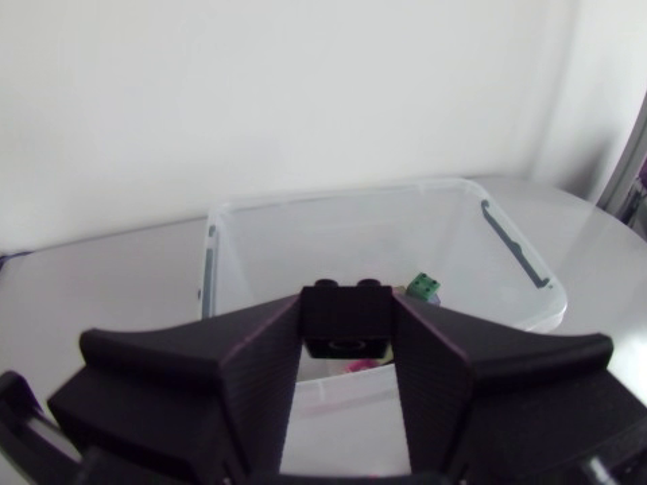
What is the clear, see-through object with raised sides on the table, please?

It is a clear plastic container.

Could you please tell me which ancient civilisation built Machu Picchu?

Machu Picchu was built by the Inca.

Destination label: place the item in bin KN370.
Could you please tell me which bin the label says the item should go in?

The item should go in bin KN370.

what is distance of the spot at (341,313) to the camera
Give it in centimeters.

10.1 centimeters

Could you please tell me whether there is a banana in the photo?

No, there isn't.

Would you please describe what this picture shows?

A dark gripper reaches over a clear plastic bin holding a few small colourful items, including a green block, on a pale table against a white wall.

